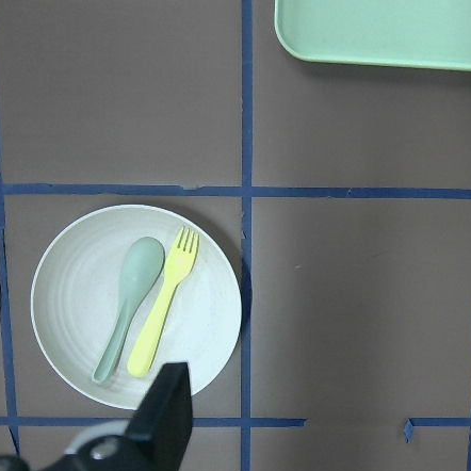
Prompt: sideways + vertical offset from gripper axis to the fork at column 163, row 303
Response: 0.15 m left, 0.08 m down.

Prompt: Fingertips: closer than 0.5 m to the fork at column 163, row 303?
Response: Yes.

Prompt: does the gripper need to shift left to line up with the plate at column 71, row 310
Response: Yes.

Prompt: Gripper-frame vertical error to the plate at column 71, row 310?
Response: 0.09 m down.

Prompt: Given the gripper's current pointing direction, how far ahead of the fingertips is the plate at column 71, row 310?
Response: 0.32 m.

